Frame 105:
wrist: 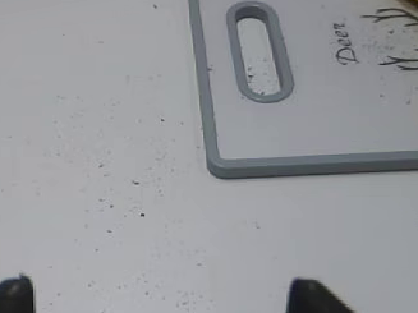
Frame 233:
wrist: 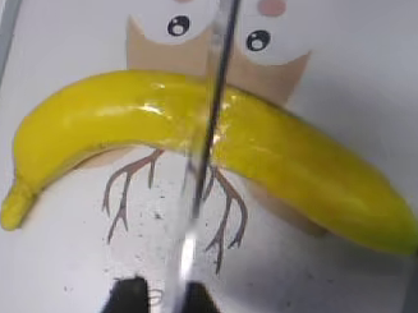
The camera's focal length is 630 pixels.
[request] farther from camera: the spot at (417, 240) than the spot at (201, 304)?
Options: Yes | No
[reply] Yes
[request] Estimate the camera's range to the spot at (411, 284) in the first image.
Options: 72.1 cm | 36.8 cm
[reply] 36.8 cm
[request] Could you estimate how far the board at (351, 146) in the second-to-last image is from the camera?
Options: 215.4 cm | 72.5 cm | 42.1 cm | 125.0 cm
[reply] 42.1 cm
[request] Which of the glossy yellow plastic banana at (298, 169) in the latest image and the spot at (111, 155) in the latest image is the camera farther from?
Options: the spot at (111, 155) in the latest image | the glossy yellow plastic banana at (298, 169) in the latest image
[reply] the spot at (111, 155) in the latest image
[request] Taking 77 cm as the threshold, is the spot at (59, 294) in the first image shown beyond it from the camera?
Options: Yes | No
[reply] No
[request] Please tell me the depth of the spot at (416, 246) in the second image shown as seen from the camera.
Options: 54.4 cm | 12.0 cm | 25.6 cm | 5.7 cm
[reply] 25.6 cm
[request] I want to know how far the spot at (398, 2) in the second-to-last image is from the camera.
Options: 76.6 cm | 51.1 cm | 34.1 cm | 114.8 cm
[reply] 51.1 cm
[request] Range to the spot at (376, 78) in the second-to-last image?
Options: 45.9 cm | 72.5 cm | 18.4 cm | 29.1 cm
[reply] 45.9 cm
